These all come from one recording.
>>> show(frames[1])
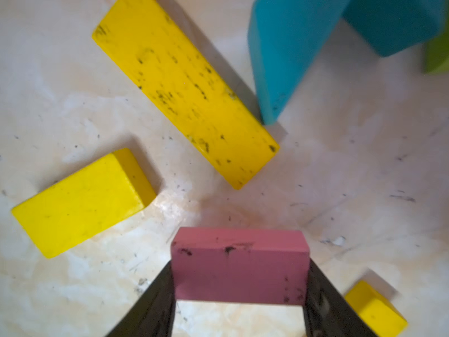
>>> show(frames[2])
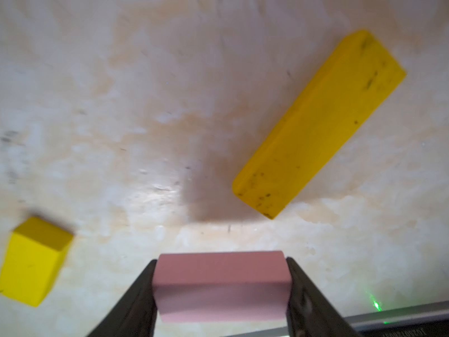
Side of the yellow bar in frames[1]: left.
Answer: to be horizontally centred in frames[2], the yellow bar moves left.
